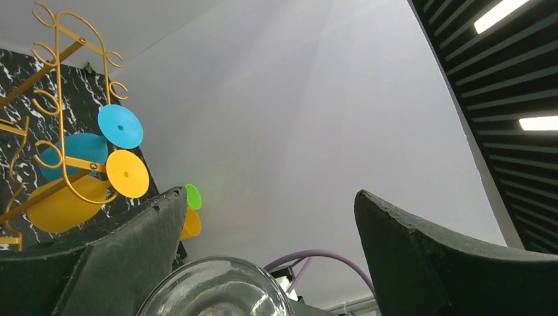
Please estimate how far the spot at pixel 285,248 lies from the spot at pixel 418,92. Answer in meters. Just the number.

0.600

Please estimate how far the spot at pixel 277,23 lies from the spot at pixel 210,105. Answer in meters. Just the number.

0.324

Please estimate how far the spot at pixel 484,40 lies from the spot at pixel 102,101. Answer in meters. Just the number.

2.968

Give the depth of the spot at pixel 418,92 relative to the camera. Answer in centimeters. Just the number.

76.0

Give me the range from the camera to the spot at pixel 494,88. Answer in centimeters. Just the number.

261.3

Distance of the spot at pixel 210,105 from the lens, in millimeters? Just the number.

918

